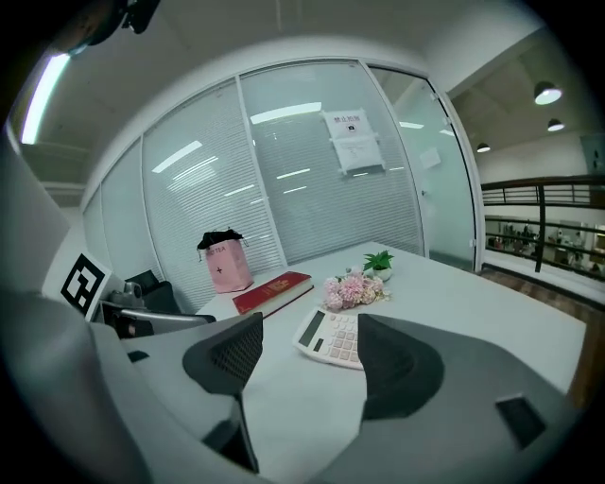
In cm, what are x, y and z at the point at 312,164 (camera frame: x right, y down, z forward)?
(4.9, -54.9, 90.4)

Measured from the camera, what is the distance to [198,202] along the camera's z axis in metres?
0.90

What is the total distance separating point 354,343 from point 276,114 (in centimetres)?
132.7

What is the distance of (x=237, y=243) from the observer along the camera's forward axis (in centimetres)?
77.6

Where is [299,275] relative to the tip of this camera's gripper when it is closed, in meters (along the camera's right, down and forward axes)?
(-0.018, 0.073, 0.476)

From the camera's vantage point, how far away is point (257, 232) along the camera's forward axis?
94.8 cm

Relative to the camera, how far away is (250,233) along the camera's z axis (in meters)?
0.95

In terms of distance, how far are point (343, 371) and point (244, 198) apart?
1016 mm

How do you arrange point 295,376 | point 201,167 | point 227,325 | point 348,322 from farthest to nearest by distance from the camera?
point 201,167, point 348,322, point 295,376, point 227,325

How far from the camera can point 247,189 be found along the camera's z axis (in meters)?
0.90

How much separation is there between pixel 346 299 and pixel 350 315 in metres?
0.04

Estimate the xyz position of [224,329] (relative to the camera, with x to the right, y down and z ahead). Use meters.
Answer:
(-0.042, 0.044, 0.063)

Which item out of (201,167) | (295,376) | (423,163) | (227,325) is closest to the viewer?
(227,325)

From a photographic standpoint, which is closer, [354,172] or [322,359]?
[322,359]

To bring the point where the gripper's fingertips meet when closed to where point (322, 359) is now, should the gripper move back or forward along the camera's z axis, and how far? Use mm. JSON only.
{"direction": "forward", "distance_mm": 107}

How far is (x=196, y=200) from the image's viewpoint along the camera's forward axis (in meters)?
0.89

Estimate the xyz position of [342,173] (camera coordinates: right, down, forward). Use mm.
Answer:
(261, -499, 919)

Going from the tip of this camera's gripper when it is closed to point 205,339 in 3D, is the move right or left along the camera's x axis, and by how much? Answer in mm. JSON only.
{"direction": "left", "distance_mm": 39}

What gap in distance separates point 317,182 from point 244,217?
551 millimetres

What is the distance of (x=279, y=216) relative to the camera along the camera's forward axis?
0.95 m

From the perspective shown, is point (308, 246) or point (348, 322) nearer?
point (348, 322)

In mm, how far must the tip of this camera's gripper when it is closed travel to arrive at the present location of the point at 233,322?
50

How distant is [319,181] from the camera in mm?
923

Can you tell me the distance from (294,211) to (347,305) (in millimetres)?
731

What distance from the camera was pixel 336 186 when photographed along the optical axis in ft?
3.06

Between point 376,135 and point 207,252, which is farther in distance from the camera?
point 376,135

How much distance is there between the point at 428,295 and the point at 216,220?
118.7cm
